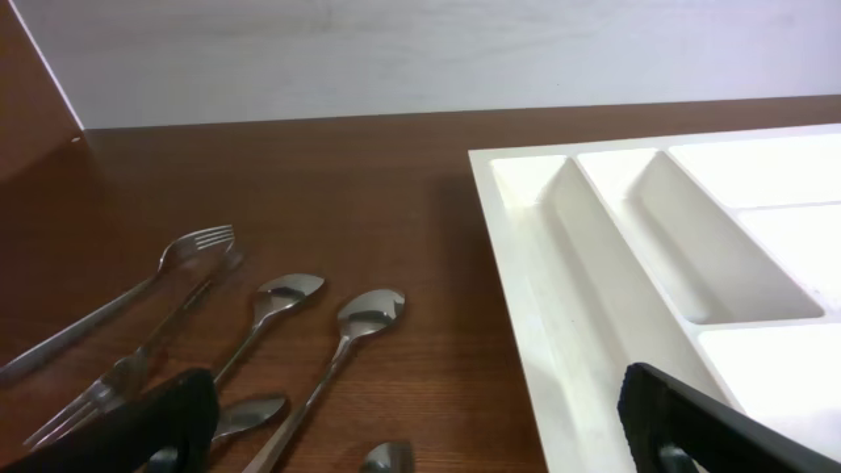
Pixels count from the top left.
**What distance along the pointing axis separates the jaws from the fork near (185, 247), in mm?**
That'd be 283 millimeters.

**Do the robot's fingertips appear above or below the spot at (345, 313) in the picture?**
In the picture, the robot's fingertips are below the spot at (345, 313).

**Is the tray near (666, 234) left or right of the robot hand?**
right

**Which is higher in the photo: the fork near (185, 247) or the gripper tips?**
In the photo, the fork near (185, 247) appears higher than the gripper tips.

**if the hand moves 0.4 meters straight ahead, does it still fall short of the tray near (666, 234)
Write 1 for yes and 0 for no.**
0

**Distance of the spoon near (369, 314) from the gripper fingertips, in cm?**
About 22.5 centimeters from the spoon near (369, 314).

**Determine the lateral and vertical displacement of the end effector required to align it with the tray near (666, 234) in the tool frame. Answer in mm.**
It's 210 millimeters right and 86 millimeters down.

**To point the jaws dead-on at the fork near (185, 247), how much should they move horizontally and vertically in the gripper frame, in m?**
It's 0.222 meters left and 0.112 meters down.

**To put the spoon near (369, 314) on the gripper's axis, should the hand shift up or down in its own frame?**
It's down.

